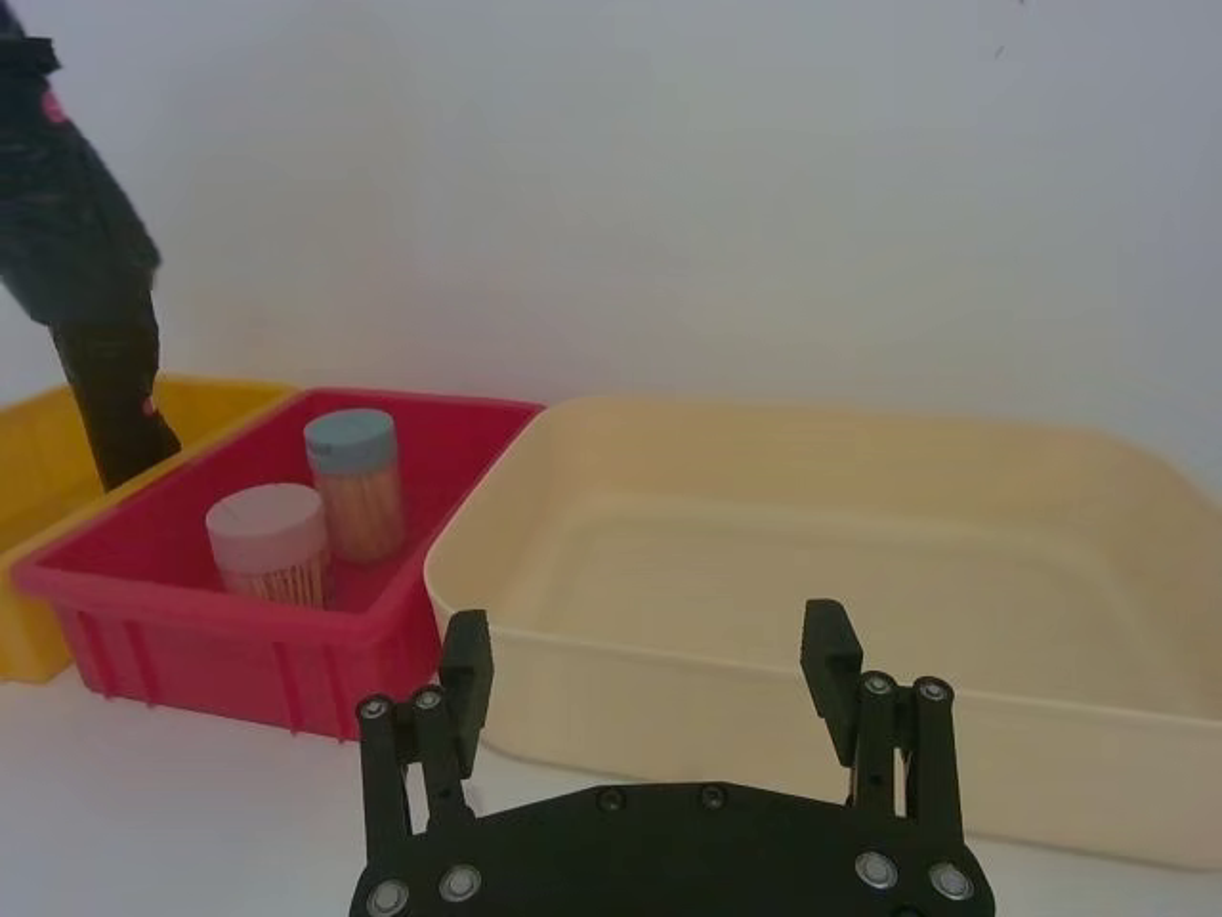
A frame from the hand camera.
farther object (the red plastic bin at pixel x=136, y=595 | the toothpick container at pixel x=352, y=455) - The toothpick container.
